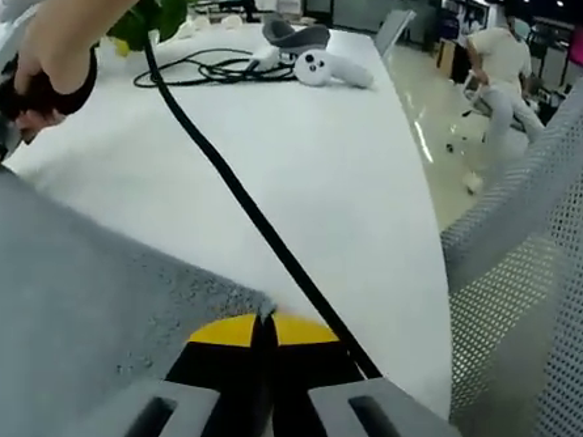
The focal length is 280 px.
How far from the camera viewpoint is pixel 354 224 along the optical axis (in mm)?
196

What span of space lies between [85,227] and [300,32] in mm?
542

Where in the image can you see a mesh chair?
(573, 264)

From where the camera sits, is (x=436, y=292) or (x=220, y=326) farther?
(x=436, y=292)

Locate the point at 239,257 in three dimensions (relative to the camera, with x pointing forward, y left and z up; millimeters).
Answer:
(167, 32, -24)

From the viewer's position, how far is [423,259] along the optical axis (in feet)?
0.575

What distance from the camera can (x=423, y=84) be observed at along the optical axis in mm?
3479

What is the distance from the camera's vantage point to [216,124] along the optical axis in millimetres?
290

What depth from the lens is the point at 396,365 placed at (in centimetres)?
12.3

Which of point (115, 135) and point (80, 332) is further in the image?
point (115, 135)

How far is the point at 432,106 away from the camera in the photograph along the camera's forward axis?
2.821m

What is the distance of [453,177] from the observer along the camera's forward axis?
1.762m

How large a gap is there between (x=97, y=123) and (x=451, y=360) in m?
0.430

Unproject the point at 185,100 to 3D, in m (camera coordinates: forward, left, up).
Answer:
(0.342, 0.148, 0.163)

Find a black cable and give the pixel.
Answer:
(245,204)

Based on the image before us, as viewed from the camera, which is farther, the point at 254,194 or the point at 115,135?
the point at 115,135

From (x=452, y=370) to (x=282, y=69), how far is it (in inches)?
19.34

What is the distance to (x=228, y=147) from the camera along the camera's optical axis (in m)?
0.256

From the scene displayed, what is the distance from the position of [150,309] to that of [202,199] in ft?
0.310
